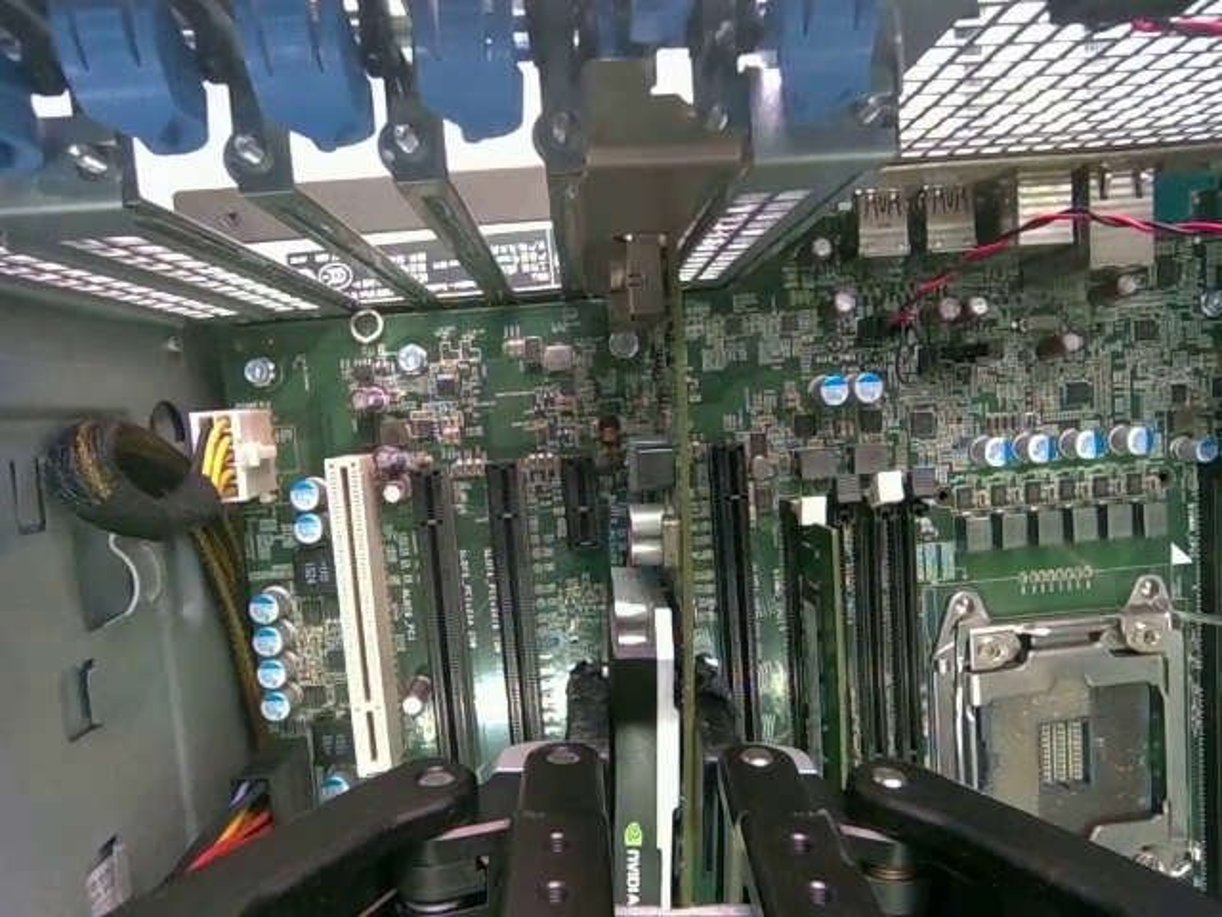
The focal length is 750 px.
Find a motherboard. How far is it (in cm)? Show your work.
Position in the image: (944, 526)
Endpoints: (280, 492), (1200, 558)
Size in the image = sqrt((1200 - 280)**2 + (558 - 492)**2) = 922 px
Physical size ~ 26.6 cm
Depth = focal length * physical size / size in the image = 750 * 26.6 / 922 = 21.6 cm
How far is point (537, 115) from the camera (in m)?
0.10
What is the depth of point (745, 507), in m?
0.21
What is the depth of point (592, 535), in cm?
20.9
